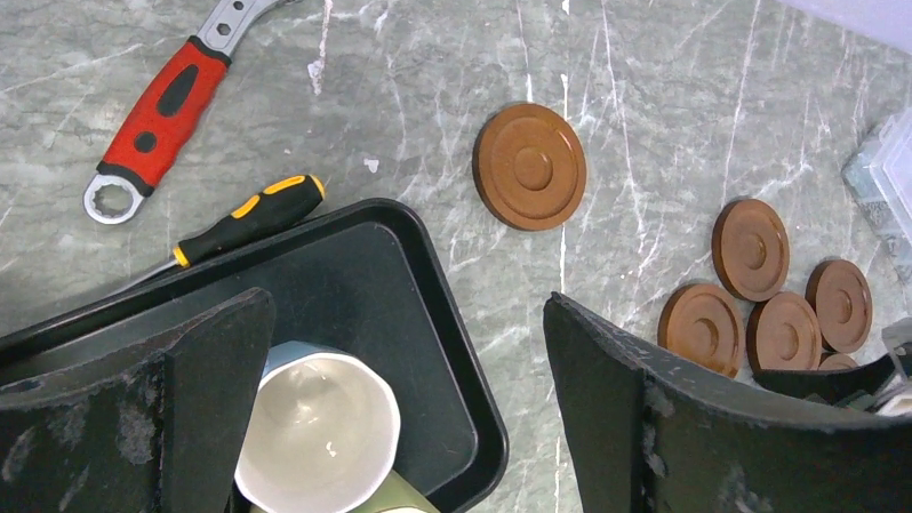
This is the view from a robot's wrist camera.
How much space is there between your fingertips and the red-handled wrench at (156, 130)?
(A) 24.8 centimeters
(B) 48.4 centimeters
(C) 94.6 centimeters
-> (A)
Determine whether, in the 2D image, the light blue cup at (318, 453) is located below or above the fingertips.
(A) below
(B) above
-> (A)
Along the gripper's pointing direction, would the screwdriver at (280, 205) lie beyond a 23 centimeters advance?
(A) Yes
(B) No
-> (B)
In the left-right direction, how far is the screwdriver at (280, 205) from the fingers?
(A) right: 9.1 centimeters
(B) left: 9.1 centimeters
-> (B)
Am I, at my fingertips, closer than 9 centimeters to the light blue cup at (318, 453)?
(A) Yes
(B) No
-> (B)
